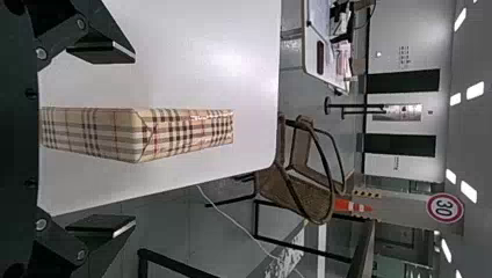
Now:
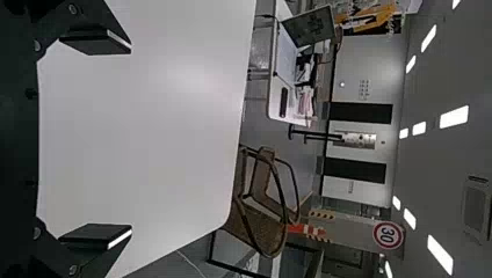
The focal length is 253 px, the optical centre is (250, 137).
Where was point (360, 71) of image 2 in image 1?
[398, 36]
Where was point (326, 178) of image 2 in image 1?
[368, 156]
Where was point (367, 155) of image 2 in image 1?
[412, 128]
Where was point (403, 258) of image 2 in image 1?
[463, 234]
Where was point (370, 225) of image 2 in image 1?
[422, 200]
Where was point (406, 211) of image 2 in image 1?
[463, 183]
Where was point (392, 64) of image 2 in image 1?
[437, 23]
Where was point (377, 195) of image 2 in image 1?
[427, 169]
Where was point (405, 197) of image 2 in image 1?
[461, 168]
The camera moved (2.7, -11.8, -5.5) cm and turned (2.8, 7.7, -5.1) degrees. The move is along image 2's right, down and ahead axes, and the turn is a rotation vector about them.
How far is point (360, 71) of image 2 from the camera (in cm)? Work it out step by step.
In image 1: (398, 36)
Lens distortion: small
With the camera's turn undone = (398, 36) rotated by (-2.8, -7.7, 5.1) degrees = (361, 67)
Parallax in y = 67 − 71 = -4 px, too small to triangulate
Depth ≈ 919.5 cm
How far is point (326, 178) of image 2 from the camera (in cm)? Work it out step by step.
In image 1: (368, 156)
Lens distortion: small
With the camera's turn undone = (368, 156) rotated by (-2.8, -7.7, 5.1) degrees = (327, 176)
Parallax in y = 176 − 178 = -2 px, too small to triangulate
Depth ≈ 985.1 cm
